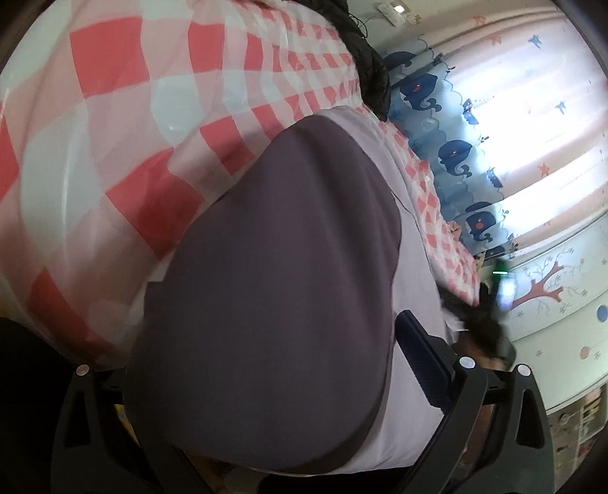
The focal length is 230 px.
Work out how far point (426, 209) is from the camera's viewpoint. Give it in mm.
907
how far past point (245, 142) is point (431, 173), depth-wise
Give it in mm.
757
For this image, is point (451, 193) less than 2000 millimeters away from the camera? (Y/N)
Y.
Depth check: which is nearer the camera, point (172, 193) or point (466, 91)?
point (172, 193)
Give an estimate of the distance between point (431, 173) and point (245, 142). Give it in mm.
1056
Distance of point (485, 135) from the lens (mm)?
864
